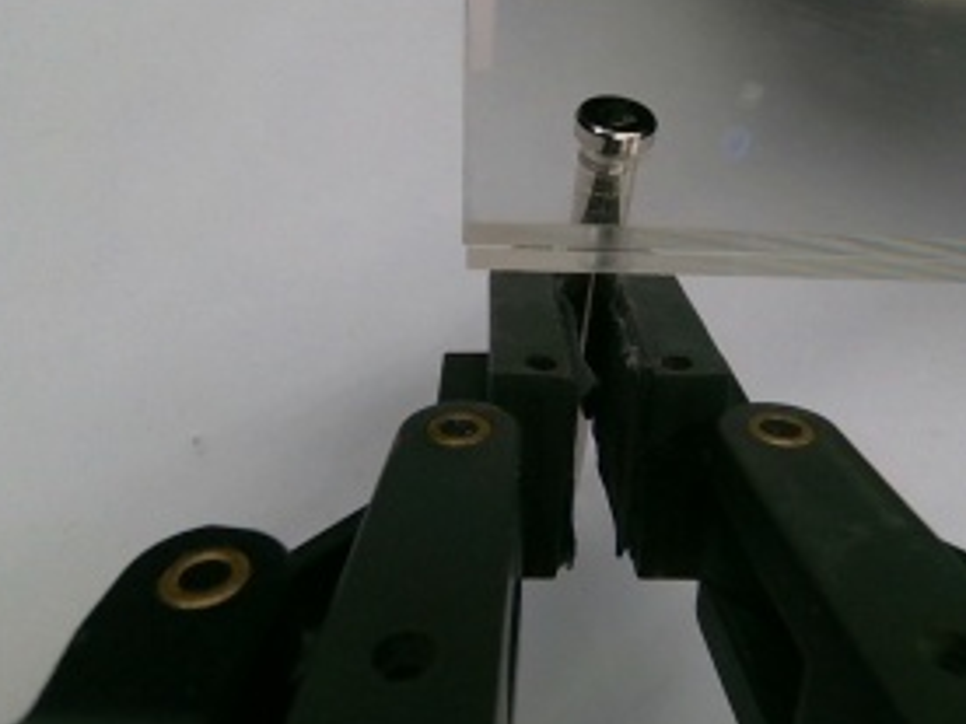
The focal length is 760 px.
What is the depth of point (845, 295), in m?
0.155
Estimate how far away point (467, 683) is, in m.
0.048
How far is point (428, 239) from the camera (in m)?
0.154
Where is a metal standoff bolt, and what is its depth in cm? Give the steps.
Pixel: (614, 120)
Edges: (616, 99), (616, 222)
Size in the image = 222 - 99 = 123 px
Actual size ≈ 1.5 cm
Distance = focal length × actual size / size in the image = 760 × 1.5 / 123 = 9.3 cm
